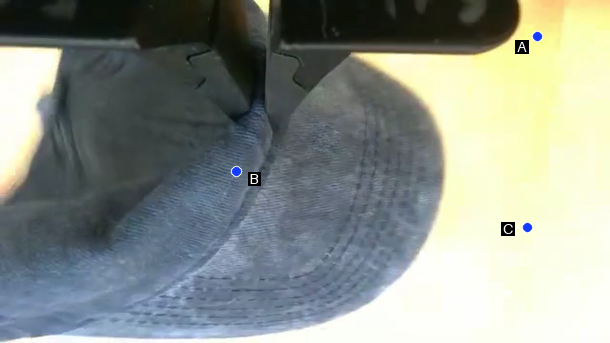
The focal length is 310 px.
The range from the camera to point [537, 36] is seventeen centimetres.
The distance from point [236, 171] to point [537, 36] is eighteen centimetres.
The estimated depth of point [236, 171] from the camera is ten centimetres.
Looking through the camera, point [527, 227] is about fifteen centimetres away.
